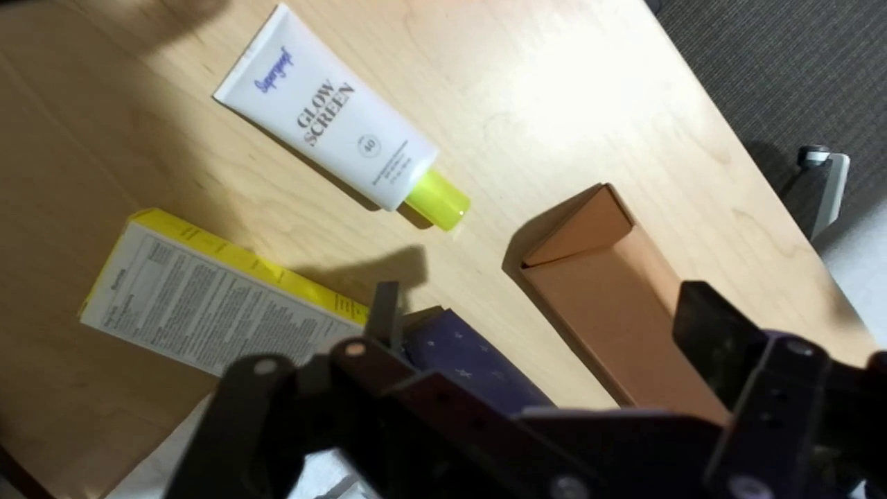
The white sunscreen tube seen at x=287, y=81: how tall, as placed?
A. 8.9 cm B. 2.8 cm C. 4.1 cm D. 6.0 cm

B. 2.8 cm

